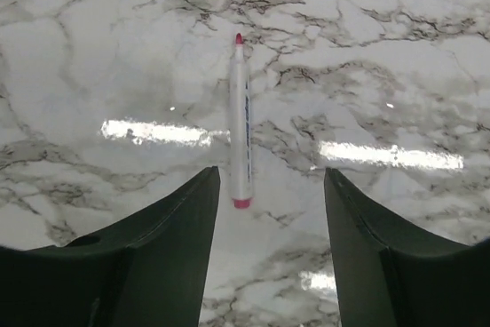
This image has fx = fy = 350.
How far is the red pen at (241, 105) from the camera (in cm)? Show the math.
True span ≈ 11.3 cm
Edges: (241, 35), (241, 208)
Apparent span = 208 - 35 = 173 px
Depth = focal length × true span / apparent span = 350 × 11.3 / 173 = 22.9 cm
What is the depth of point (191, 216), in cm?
10.2
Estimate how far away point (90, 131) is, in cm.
22.3
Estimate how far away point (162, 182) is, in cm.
22.8
